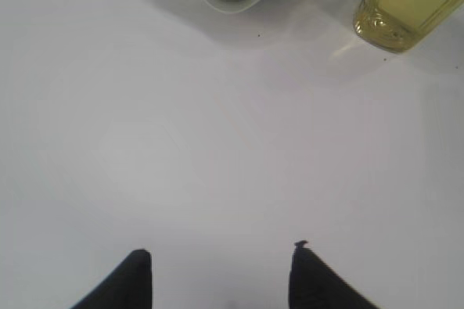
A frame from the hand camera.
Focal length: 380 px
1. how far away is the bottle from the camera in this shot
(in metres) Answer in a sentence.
It's about 0.329 m away.
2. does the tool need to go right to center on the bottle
Yes.
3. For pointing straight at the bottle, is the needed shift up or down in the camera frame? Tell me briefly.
Should be up.
